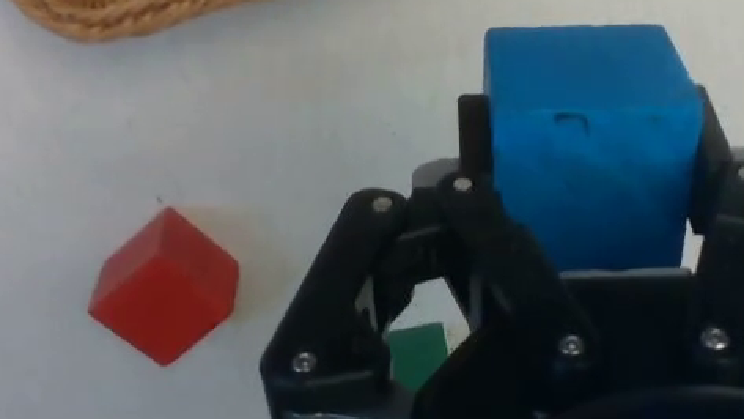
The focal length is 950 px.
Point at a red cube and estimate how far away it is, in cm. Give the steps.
Pixel: (167, 289)
Endpoints: (120, 335), (213, 242)
Size in the image = √((213 − 120)² + (335 − 242)²) = 132 px
Physical size ≈ 6.6 cm
Distance = focal length × physical size ÷ size in the image = 950 × 6.6 ÷ 132 = 47.5 cm
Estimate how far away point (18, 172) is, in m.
0.475
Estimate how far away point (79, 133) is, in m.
0.469
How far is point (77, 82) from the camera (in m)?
0.456
